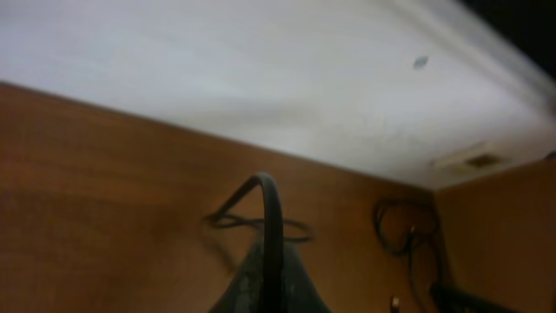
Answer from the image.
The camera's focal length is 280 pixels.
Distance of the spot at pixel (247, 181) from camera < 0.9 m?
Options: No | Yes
Yes
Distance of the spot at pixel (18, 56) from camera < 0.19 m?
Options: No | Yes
No
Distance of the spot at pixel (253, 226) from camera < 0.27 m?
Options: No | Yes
No
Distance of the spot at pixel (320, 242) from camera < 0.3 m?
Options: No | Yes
No
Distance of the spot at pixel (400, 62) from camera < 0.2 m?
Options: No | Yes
No
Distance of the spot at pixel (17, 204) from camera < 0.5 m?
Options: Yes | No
Yes
